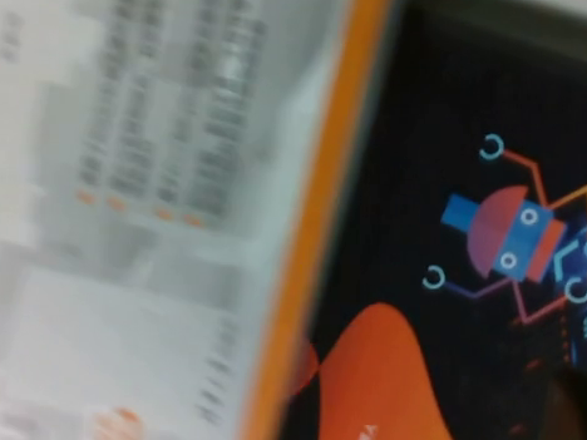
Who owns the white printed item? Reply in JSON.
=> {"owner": null, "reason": "can't tell from the photo"}
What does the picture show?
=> A blurry white printed item with an orange edge lies beside a dark surface decorated with a colorful cartoon robot or bug-like figure and an orange shape.
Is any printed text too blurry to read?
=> Yes, on the white item.
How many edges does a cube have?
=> 12 edges
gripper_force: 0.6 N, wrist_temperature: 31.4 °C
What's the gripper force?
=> 0.6 N
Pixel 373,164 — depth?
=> 219 millimetres.
